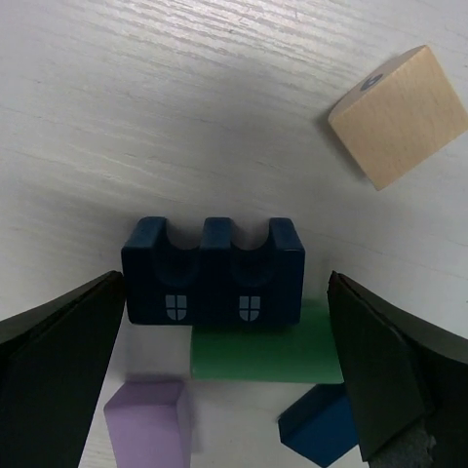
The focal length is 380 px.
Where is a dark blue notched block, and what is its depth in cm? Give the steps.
Position in the image: (216, 283)
Edge pixels: (124, 271), (303, 271)
Apparent size = 303 - 124 = 179 px
Actual size ≈ 5.8 cm
Distance = focal length * actual size / apparent size = 380 * 5.8 / 179 = 12.3 cm
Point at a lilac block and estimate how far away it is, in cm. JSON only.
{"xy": [147, 414], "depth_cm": 15.3}
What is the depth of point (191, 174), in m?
0.14
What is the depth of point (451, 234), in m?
0.15
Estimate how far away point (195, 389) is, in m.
0.18
